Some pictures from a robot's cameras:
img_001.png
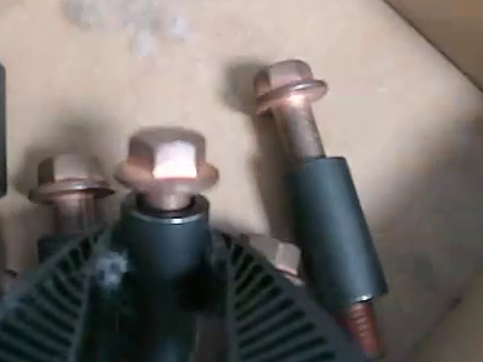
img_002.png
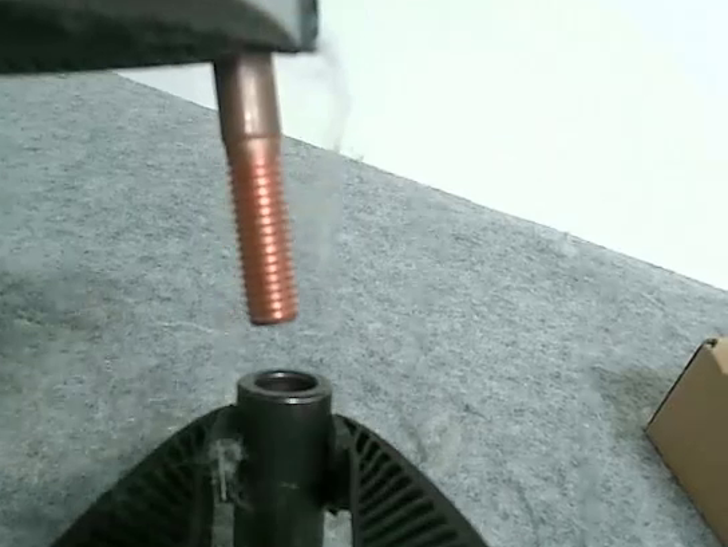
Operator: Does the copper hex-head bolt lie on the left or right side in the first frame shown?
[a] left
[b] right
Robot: [a] left
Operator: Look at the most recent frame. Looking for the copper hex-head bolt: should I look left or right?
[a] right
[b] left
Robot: [b] left
